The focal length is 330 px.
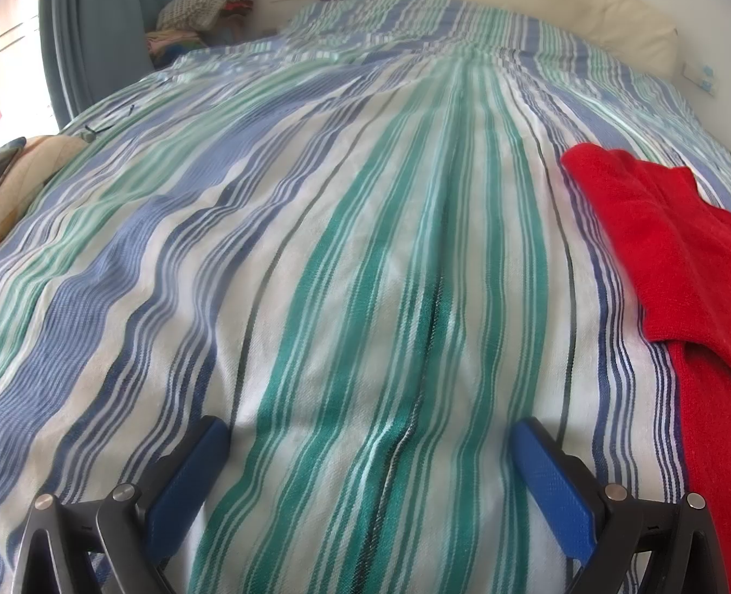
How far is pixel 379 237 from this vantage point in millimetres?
124

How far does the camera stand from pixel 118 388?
88 mm

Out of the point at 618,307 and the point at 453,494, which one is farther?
the point at 618,307

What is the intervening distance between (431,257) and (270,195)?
8.4cm

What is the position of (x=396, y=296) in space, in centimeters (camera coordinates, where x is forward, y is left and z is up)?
(10.6, -1.0, 0.0)

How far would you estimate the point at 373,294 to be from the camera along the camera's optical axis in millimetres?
106

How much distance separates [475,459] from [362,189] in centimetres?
12.0

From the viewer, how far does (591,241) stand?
0.438ft

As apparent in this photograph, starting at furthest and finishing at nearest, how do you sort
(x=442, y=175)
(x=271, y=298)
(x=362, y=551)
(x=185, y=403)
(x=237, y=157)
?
(x=237, y=157)
(x=442, y=175)
(x=271, y=298)
(x=185, y=403)
(x=362, y=551)

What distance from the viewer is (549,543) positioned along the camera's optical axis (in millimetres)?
56

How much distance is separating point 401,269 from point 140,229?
138 millimetres

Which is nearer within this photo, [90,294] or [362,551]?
[362,551]

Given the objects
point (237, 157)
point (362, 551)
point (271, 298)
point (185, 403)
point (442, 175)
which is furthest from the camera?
point (237, 157)

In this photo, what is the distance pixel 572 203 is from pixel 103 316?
23.7 centimetres

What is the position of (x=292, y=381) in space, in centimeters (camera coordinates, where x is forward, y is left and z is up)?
(8.8, 2.0, -2.3)

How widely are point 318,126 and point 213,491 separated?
21.5 cm

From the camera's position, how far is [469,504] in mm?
65

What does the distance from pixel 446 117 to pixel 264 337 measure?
21.0cm

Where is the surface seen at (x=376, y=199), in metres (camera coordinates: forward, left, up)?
(0.143, -0.005, 0.043)

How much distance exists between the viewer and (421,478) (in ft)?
0.230

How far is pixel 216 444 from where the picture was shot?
73 millimetres

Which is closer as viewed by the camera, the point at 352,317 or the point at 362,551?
the point at 362,551

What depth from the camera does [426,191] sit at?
148 mm
